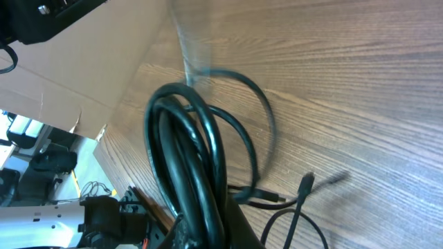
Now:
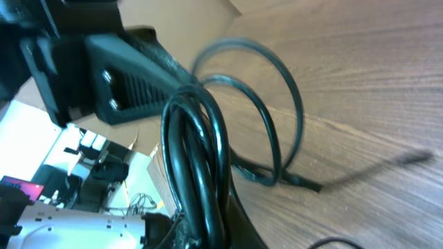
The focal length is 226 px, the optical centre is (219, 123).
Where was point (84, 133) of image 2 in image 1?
[13, 118]
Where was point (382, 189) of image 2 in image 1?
[318, 151]
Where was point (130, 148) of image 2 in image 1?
[72, 132]
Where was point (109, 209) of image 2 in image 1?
[56, 202]
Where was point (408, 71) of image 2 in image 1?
[341, 42]
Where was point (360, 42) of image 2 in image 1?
[302, 14]
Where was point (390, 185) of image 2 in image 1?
[324, 146]
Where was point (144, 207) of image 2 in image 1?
[97, 195]
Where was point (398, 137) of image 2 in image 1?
[332, 103]
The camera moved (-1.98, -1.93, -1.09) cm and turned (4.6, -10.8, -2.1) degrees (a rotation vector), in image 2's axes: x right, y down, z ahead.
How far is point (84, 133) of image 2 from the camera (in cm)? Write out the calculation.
Same point in image 1: (13, 118)
Lens distortion: small
Without the rotation = (13, 118) rotated by (-4.6, 10.8, 2.1) degrees = (80, 130)
Disparity in x = 80 - 84 = -4 px, too small to triangulate
Estimated depth: about 138.6 cm
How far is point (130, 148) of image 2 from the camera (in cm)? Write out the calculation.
Same point in image 1: (72, 132)
Lens distortion: small
Without the rotation = (72, 132) rotated by (-4.6, 10.8, 2.1) degrees = (125, 144)
Disparity in x = 125 - 130 = -5 px, too small to triangulate
Estimated depth: about 96.3 cm
